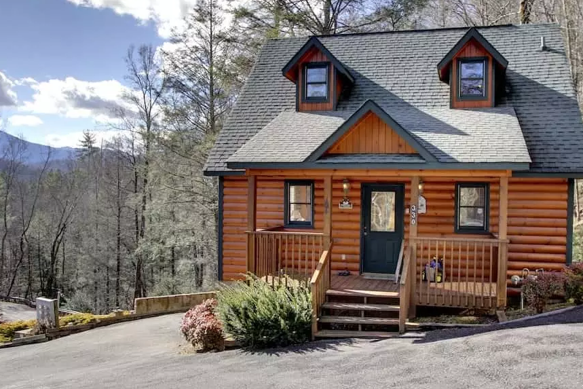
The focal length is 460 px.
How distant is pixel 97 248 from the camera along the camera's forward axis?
33927mm

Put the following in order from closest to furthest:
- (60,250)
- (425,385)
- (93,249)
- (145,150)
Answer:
(425,385) < (145,150) < (93,249) < (60,250)

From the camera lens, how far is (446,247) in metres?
11.0

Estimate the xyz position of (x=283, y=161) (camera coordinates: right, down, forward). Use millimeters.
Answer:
(-179, -744, 10279)

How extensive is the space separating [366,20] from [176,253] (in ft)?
58.8

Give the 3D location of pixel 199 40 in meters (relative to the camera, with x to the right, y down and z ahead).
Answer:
(-4.32, -7.22, 21.65)

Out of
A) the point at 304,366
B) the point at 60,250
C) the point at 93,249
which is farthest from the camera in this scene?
the point at 60,250

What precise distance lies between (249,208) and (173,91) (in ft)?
44.1

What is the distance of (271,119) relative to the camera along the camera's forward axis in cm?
1336

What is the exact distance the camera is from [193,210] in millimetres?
22810

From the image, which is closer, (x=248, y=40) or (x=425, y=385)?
(x=425, y=385)

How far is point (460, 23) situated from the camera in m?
26.3

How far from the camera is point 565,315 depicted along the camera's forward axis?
8115 mm

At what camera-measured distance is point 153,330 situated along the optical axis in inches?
462

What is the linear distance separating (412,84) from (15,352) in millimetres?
12612

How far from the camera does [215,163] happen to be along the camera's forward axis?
12.3m

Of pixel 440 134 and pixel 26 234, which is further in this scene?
pixel 26 234

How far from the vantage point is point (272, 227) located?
1206 cm

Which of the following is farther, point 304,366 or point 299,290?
point 299,290

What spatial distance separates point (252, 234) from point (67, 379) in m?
4.51

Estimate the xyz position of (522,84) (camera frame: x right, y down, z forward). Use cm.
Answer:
(619, -295, 1217)

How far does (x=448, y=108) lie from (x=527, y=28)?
4.33m

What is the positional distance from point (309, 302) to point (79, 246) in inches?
1316
